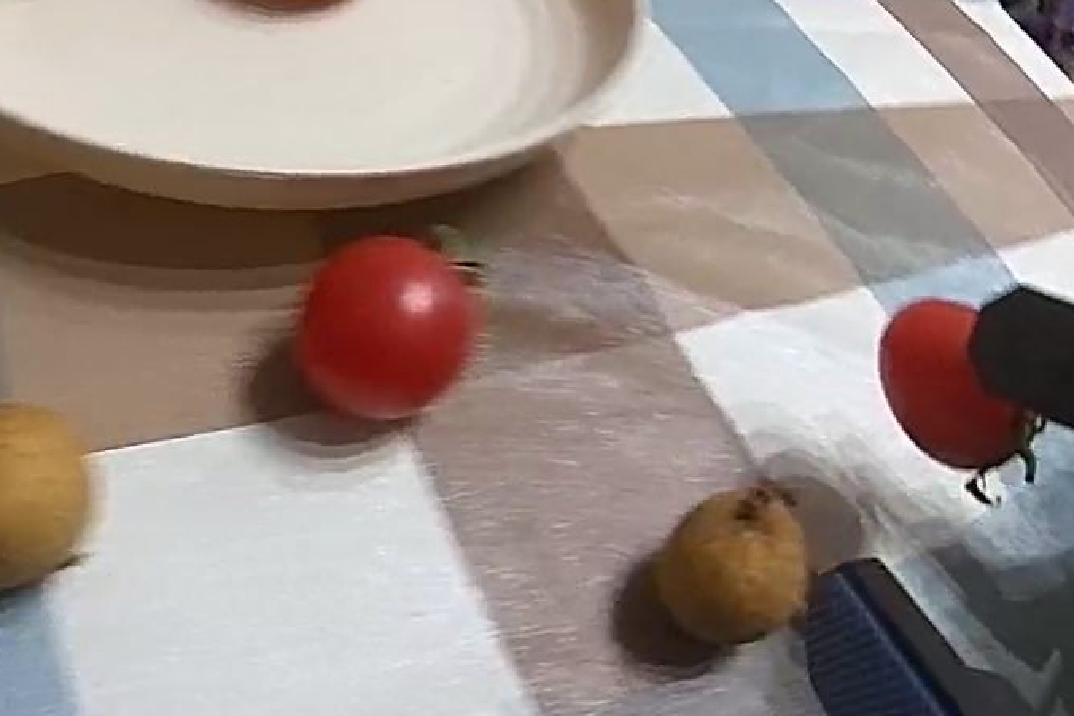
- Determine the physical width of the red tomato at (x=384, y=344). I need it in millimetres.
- About 28 mm.
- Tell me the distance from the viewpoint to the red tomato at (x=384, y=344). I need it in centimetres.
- I'd estimate 15.6 cm.
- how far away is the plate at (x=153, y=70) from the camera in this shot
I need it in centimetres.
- 21.7 cm from the camera.
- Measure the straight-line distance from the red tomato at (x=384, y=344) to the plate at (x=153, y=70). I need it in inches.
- Looks like 3.9 in.
